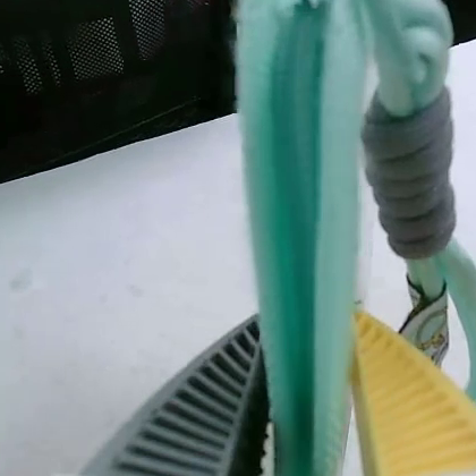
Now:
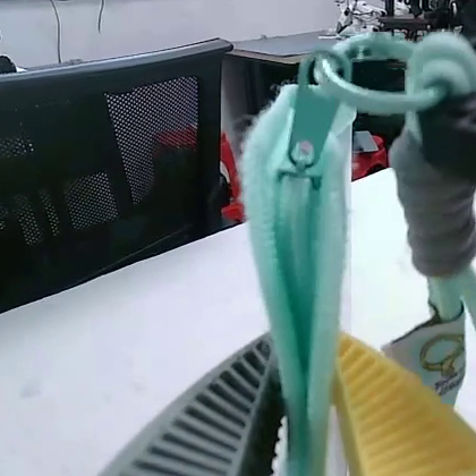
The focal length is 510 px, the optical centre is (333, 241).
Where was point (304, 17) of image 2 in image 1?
out of view
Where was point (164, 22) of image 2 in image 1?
out of view
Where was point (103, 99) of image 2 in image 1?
out of view
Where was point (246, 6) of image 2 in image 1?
out of view
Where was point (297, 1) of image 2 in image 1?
out of view
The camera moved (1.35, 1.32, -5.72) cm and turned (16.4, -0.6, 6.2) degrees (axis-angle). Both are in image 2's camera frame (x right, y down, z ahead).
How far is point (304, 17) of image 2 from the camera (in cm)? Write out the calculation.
Match in image 1: out of view, so can't triangulate
Depth ≈ 303.5 cm
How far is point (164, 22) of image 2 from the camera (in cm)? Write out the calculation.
Match in image 1: out of view, so can't triangulate
Depth ≈ 255.8 cm
